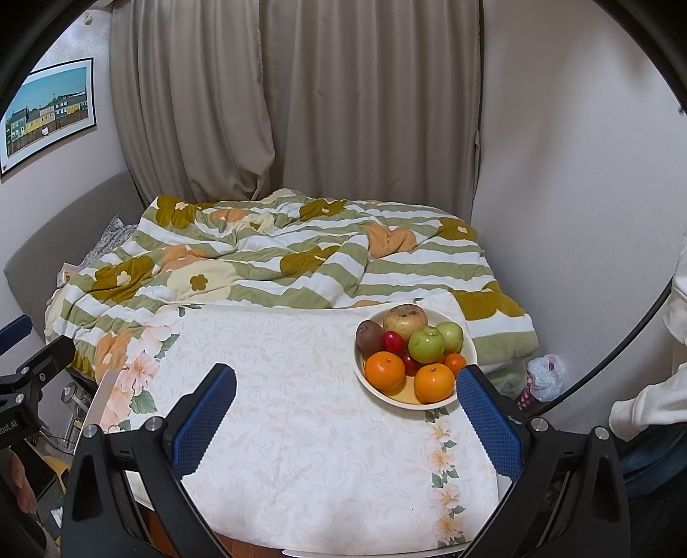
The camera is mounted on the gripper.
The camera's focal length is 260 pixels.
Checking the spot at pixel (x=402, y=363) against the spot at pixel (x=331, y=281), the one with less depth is the spot at pixel (x=402, y=363).
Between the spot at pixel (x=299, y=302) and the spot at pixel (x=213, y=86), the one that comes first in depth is the spot at pixel (x=299, y=302).
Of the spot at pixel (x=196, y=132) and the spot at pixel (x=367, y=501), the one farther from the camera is the spot at pixel (x=196, y=132).
